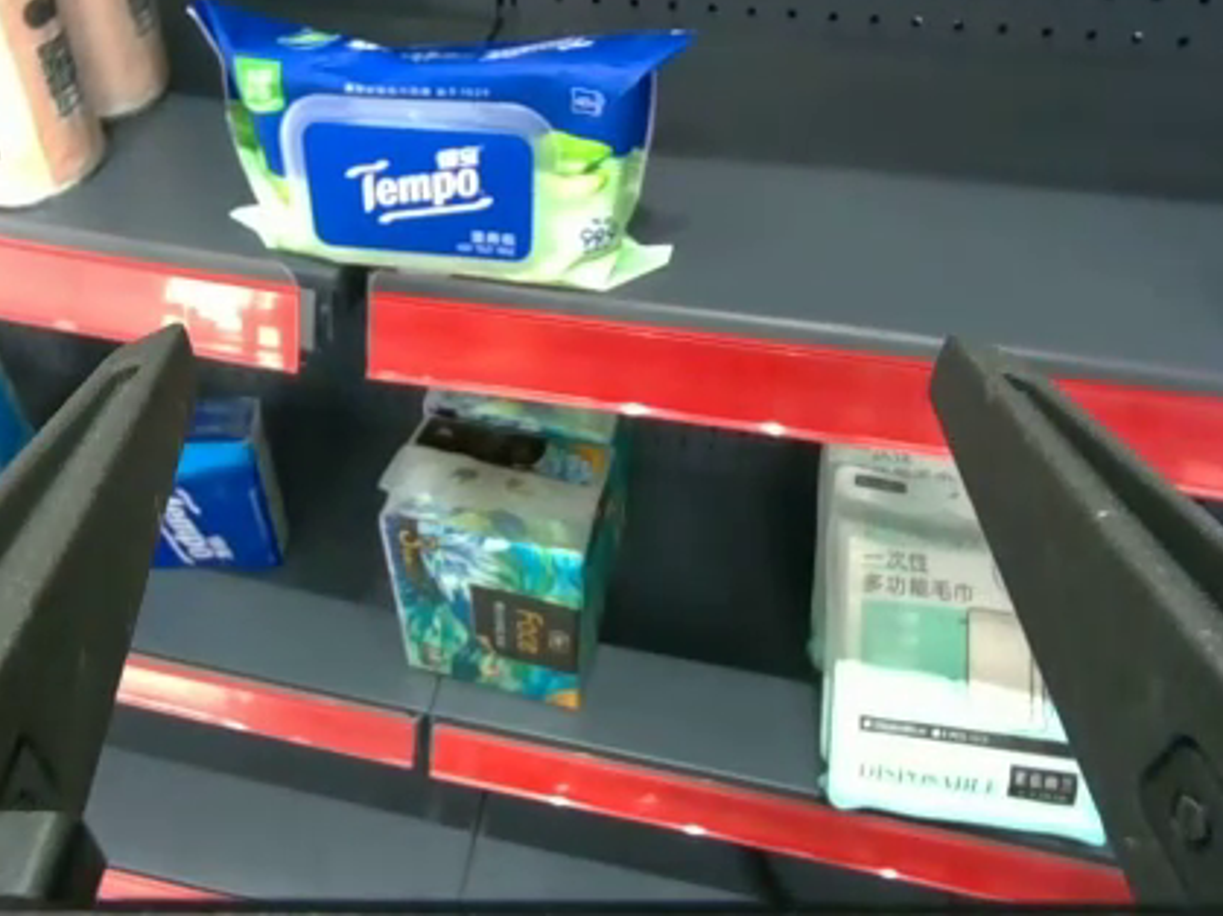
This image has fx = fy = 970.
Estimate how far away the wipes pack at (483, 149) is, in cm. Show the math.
True size ≈ 17.2 cm
Edge pixels: (231, 131), (642, 161)
Apparent size = √((642 - 231)² + (161 - 131)²) = 412 px
Distance from the camera = focal length · true size / apparent size = 970 · 17.2 / 412 = 40.5 cm
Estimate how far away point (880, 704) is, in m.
0.65
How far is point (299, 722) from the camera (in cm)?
73.0
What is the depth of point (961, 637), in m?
0.65
